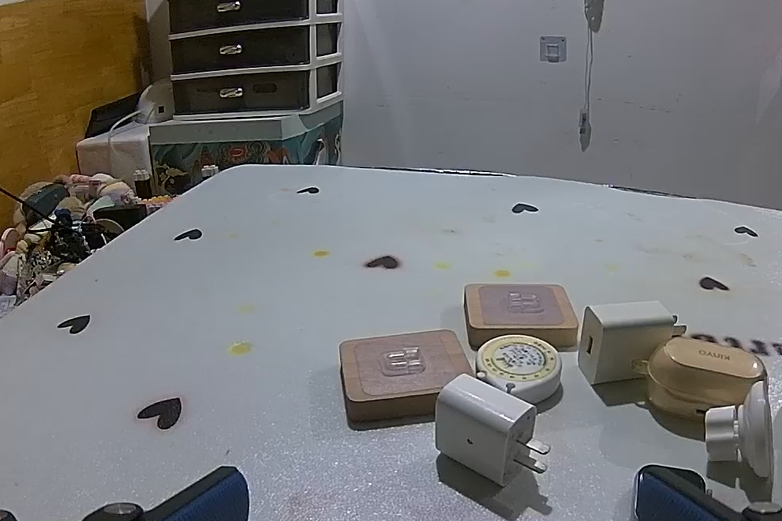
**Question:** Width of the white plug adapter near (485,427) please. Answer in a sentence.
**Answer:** Edge to edge, the white plug adapter near (485,427) spans 2.0 in.

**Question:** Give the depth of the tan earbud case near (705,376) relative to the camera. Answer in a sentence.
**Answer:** The depth at the tan earbud case near (705,376) is 12.1 in.

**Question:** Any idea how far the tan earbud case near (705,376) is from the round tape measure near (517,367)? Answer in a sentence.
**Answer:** The distance separating the tan earbud case near (705,376) and the round tape measure near (517,367) is roughly 4.3 in.

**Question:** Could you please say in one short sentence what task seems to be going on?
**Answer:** The gripper seems to be approaching a group of small objects on a table, perhaps to pick one up, though the exact task isn't clear.

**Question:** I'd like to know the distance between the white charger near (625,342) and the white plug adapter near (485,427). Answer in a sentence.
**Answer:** As the crow flies, the white charger near (625,342) to the white plug adapter near (485,427) is 4.7 in.

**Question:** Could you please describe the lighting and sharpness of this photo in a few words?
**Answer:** Evenly lit indoors, slightly soft and grainy

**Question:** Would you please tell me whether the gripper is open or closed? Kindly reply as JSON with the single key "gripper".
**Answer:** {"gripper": "open"}

